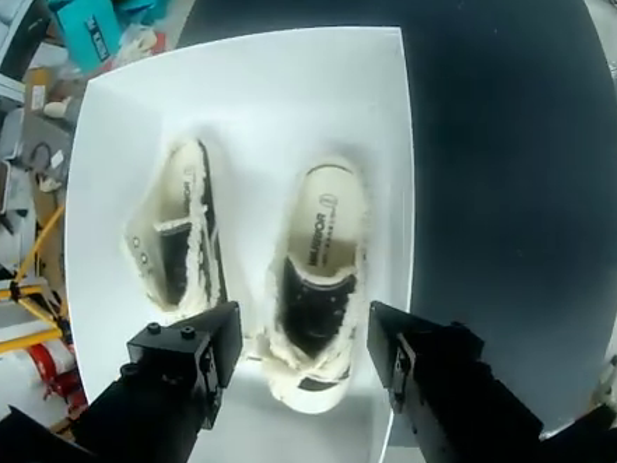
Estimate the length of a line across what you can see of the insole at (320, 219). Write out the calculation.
Real size ≈ 6.7 cm
Edges: (293, 215), (362, 226)
Apparent size = √((362 − 293)² + (226 − 215)²) = 70 px
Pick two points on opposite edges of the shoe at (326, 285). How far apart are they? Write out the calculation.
Real size ≈ 7.7 cm
Edges: (269, 277), (363, 291)
Apparent size = √((363 − 269)² + (291 − 277)²) = 95 px
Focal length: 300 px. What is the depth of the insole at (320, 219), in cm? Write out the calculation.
Distance = focal length × real size / apparent size = 300 × 6.7 / 70 = 28.7 cm
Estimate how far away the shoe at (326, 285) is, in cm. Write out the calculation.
Distance = focal length × real size / apparent size = 300 × 7.7 / 95 = 24.3 cm
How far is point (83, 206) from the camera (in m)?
0.223
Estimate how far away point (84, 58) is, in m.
1.012
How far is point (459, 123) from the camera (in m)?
0.288
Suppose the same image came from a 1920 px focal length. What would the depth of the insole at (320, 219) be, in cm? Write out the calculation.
Distance = focal length × real size / apparent size = 1920 × 6.7 / 70 = 183.8 cm
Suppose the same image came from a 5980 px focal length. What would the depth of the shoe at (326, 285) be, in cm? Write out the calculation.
Distance = focal length × real size / apparent size = 5980 × 7.7 / 95 = 484.7 cm
